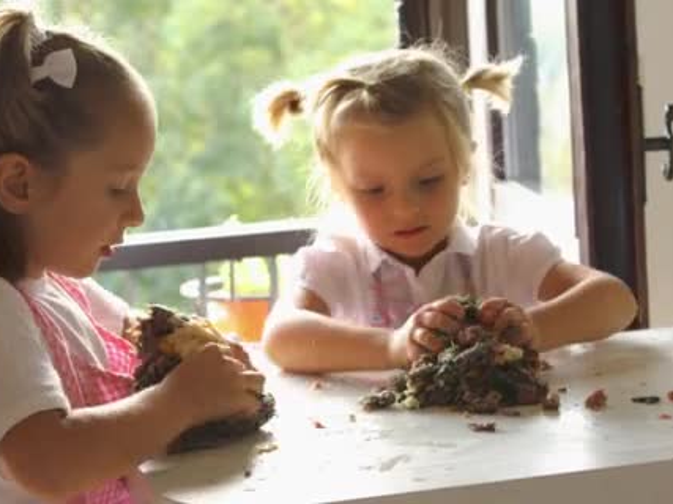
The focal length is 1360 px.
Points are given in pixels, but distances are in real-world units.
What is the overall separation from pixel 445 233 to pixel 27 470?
678 millimetres

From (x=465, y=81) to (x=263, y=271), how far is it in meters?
1.01

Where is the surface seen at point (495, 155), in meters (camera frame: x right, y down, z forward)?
(0.28, -0.17, 2.36)

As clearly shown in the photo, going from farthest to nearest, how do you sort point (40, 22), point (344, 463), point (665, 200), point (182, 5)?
1. point (182, 5)
2. point (665, 200)
3. point (40, 22)
4. point (344, 463)

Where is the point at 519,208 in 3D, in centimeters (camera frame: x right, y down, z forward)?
(30, -7, 222)

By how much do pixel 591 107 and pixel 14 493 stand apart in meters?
0.84

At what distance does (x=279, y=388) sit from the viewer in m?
1.30

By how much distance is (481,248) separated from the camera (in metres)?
1.60

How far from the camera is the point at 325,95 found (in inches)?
61.1

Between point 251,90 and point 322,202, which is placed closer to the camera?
point 322,202

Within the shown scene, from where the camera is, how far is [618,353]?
133 cm

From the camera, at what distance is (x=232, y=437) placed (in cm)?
111

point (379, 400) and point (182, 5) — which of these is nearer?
point (379, 400)

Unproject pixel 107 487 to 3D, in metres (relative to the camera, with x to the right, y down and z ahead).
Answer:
(-0.20, 0.21, 1.19)

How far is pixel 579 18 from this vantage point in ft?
5.32

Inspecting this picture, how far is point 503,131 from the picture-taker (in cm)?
235

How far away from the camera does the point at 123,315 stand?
4.64ft

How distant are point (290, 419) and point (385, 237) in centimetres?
42

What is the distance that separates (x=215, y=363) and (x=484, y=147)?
1.32 metres

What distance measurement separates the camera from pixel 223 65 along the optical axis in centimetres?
525

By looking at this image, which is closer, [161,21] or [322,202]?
[322,202]

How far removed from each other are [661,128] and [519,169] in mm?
250

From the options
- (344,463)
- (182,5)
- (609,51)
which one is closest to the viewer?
(344,463)
